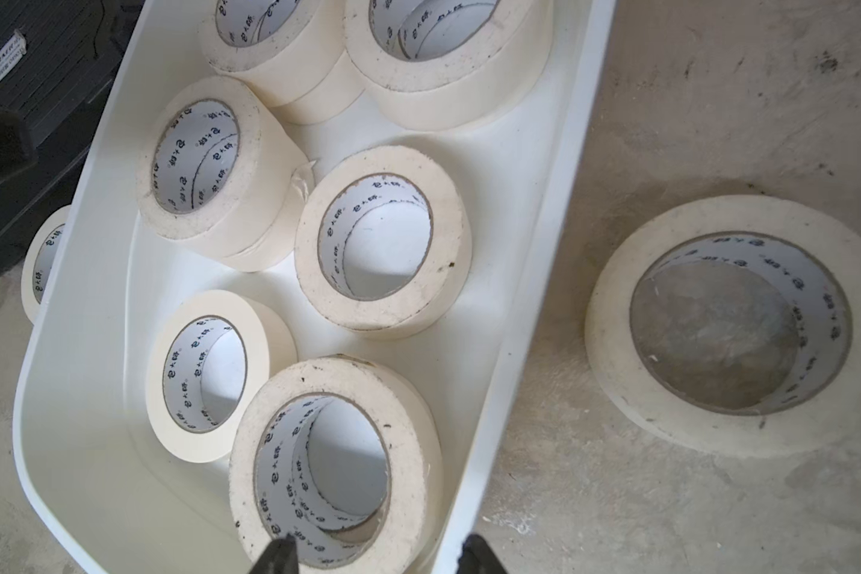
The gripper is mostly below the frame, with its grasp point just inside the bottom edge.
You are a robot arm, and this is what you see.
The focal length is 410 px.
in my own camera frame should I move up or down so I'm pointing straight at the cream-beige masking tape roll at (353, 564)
Go down to aim at the cream-beige masking tape roll at (353, 564).
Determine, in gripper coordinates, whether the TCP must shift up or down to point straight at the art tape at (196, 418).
For pointing at the art tape at (196, 418), the required vertical shift in the gripper's frame is down.
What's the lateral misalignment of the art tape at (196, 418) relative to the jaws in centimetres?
14 centimeters to the left or so.
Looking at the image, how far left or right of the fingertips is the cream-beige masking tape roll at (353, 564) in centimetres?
Estimate: 1 centimeter to the left.
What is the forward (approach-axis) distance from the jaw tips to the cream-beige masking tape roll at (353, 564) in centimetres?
About 6 centimeters.
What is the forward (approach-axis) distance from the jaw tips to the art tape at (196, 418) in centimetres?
Roughly 19 centimeters ahead of the tips.
